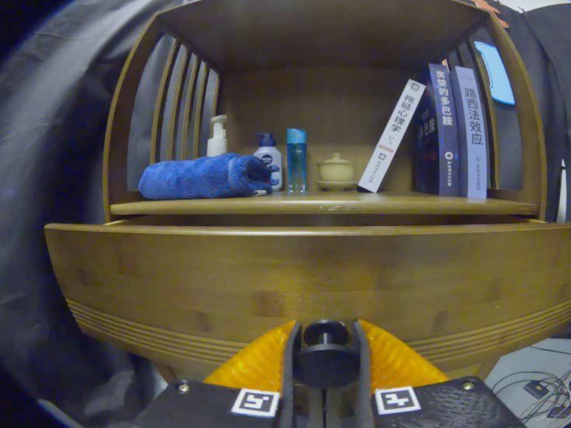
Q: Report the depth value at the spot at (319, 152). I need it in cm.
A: About 57 cm
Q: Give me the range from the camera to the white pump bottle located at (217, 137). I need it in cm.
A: About 50 cm
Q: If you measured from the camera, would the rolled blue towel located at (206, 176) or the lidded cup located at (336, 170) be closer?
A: The rolled blue towel
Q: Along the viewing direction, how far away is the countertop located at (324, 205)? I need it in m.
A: About 0.23 m
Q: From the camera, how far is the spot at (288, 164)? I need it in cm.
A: About 51 cm
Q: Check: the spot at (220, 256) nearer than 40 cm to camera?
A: Yes
